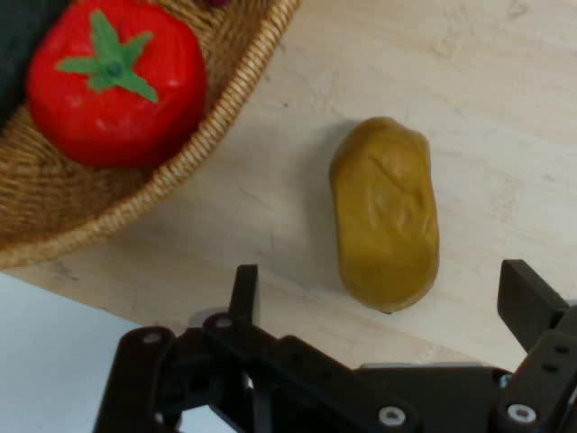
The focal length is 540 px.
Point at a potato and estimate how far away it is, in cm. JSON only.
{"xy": [387, 214], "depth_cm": 23.9}
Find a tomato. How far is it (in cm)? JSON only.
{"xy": [113, 81], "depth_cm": 22.9}
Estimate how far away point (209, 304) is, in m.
0.289
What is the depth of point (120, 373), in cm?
11.4
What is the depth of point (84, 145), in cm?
23.7
